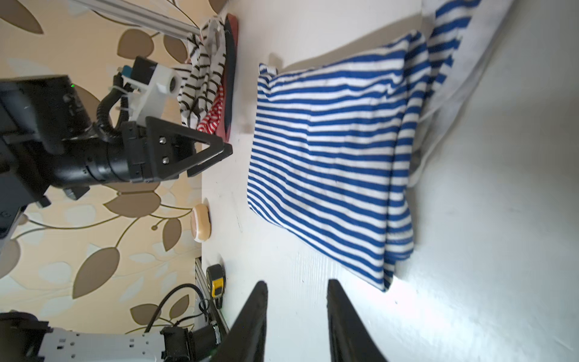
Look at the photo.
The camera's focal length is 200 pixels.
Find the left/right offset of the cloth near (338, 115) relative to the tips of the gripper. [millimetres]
40 to the right

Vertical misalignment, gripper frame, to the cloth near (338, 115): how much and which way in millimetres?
55 up

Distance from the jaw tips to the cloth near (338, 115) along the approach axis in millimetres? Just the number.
122

